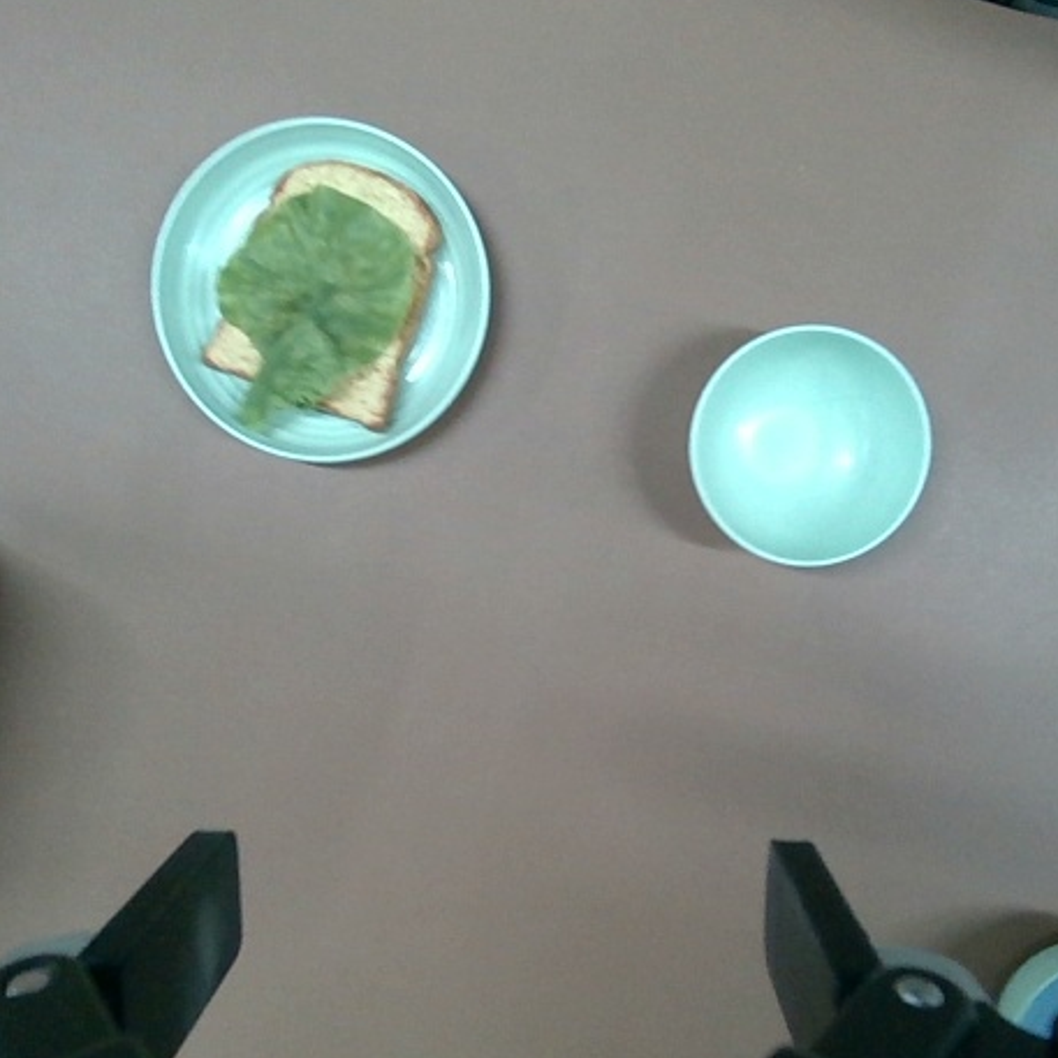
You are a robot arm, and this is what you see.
How broad is the pale mint bowl seen at (809, 445)? 5.4in
At what distance from the camera does the pale mint bowl seen at (809, 445) appear? 21.6in
